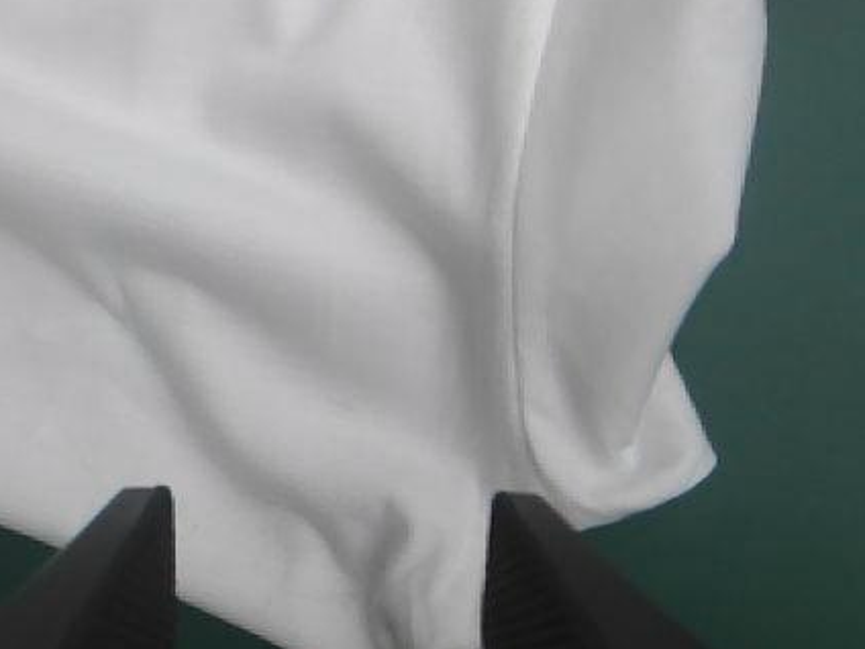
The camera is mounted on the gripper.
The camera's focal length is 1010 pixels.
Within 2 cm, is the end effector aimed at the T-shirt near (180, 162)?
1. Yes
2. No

2

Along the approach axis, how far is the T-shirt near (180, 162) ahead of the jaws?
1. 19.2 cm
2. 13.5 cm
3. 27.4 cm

2

